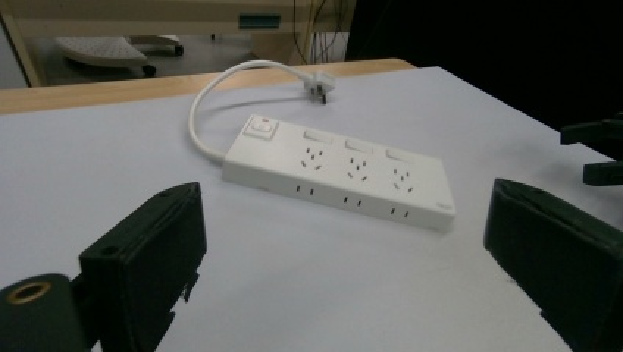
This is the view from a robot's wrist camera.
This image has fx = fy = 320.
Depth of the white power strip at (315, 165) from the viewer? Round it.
30 cm.
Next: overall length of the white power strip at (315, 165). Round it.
21 cm.
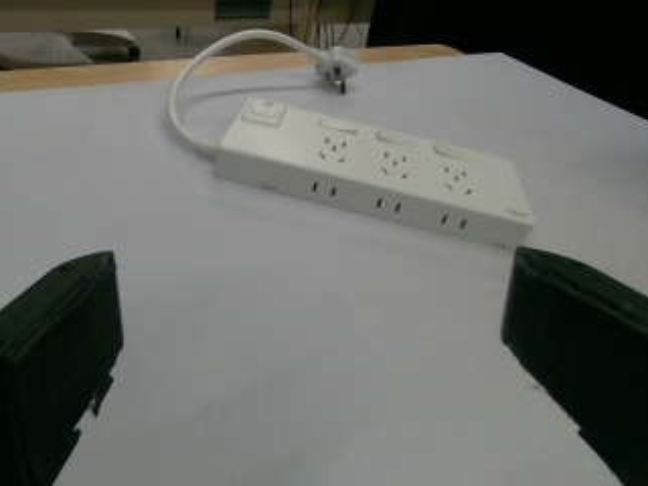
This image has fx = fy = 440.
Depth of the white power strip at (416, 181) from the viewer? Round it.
30 cm.
